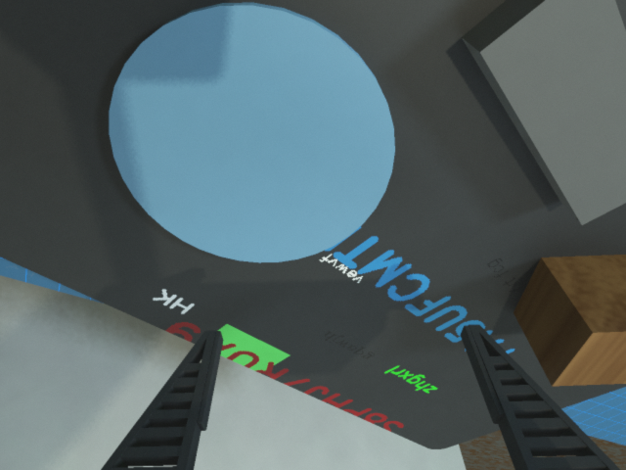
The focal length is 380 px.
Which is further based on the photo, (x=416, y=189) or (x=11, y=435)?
(x=11, y=435)

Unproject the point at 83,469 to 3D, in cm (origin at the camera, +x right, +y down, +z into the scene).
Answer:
(-24.5, 25.0, 40.2)

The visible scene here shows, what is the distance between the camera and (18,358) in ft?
1.451

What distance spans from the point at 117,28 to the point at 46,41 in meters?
0.022

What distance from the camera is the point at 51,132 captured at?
127mm

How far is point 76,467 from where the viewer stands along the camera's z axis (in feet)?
1.315

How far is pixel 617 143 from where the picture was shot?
4.61 inches

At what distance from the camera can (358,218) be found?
14.9 cm

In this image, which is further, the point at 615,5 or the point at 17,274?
the point at 17,274

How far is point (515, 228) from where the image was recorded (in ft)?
0.522

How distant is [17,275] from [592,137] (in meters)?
0.235

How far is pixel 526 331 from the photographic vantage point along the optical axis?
185 millimetres

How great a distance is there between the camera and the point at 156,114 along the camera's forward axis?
0.392 ft

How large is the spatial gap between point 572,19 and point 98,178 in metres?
0.154

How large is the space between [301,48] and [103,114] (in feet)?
0.225

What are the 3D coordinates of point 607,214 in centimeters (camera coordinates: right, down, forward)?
(12.1, -0.8, 15.5)

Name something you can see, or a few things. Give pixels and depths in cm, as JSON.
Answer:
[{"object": "coaster", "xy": [251, 132], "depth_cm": 12.4}, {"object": "block", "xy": [562, 92], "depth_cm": 10.6}]

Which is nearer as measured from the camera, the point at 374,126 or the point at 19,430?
the point at 374,126
